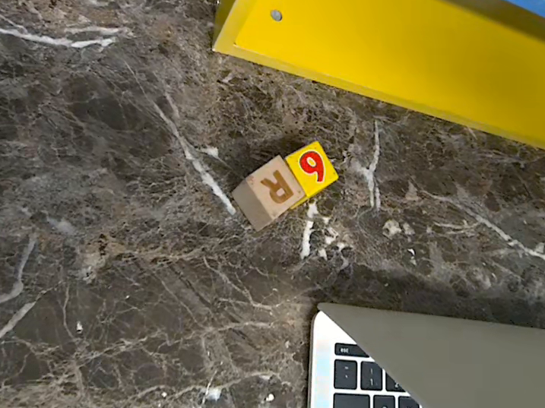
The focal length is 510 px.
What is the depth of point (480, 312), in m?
0.39
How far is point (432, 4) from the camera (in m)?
0.47
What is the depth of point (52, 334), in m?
0.27
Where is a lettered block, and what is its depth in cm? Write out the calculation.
Position in the image: (270, 192)
Endpoints: (242, 211), (293, 175)
Apparent size = sqrt((293 - 242)^2 + (211 - 175)^2) = 62 px
Real size ≈ 3.8 cm
Distance = focal length * real size / apparent size = 510 * 3.8 / 62 = 31.3 cm
